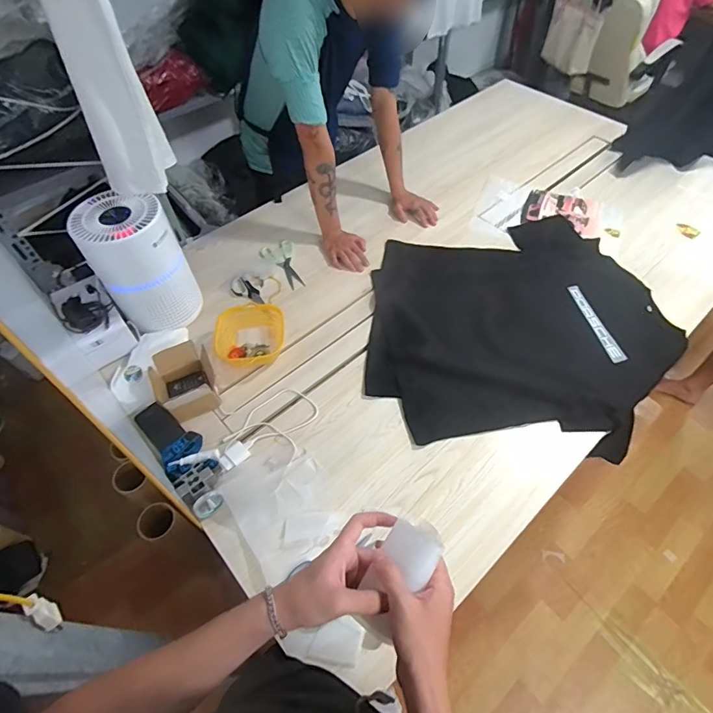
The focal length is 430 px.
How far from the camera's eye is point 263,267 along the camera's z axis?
125.5 centimetres

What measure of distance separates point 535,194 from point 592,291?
48.1 cm

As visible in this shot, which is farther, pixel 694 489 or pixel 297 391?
pixel 694 489

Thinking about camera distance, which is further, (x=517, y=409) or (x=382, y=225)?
(x=382, y=225)

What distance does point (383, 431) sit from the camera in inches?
37.99

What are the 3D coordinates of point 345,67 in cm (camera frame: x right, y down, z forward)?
(-3.0, -81.6, 122.2)

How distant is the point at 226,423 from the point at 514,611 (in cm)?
112.2

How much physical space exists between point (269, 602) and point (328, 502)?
42.1cm

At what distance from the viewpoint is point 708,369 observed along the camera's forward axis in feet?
5.849

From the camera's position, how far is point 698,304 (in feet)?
3.895

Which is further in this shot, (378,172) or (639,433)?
(639,433)

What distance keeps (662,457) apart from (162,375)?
1915 millimetres

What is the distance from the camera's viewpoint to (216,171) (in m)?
2.332

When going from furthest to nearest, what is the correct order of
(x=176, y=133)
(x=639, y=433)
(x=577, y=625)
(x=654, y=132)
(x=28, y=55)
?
1. (x=176, y=133)
2. (x=639, y=433)
3. (x=654, y=132)
4. (x=577, y=625)
5. (x=28, y=55)

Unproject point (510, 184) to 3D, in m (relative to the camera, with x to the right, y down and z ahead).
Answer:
(0.555, -0.620, 1.554)

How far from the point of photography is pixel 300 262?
4.199 feet

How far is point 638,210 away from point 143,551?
6.711 ft

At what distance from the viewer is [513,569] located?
4.853 ft

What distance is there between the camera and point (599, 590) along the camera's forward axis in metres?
1.439

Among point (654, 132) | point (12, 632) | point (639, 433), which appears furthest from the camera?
point (639, 433)

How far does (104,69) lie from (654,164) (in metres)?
1.766

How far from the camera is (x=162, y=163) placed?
3.261 feet

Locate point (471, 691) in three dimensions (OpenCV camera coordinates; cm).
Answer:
(33.4, 97.5, 125.8)
